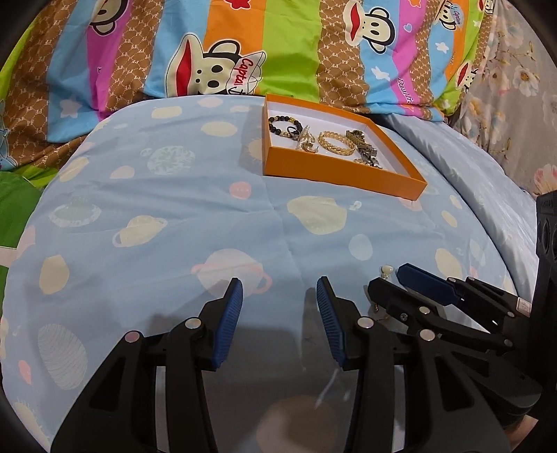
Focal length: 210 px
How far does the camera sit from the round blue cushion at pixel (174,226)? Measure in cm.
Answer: Around 15.0 centimeters
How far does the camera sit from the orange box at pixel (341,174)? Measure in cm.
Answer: Around 21.3 centimeters
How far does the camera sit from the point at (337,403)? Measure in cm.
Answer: Around 9.2 centimeters
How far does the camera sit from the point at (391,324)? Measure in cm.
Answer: Around 13.1 centimeters
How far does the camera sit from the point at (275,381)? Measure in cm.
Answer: Around 9.8 centimeters
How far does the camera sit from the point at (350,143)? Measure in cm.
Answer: Around 30.6 centimeters
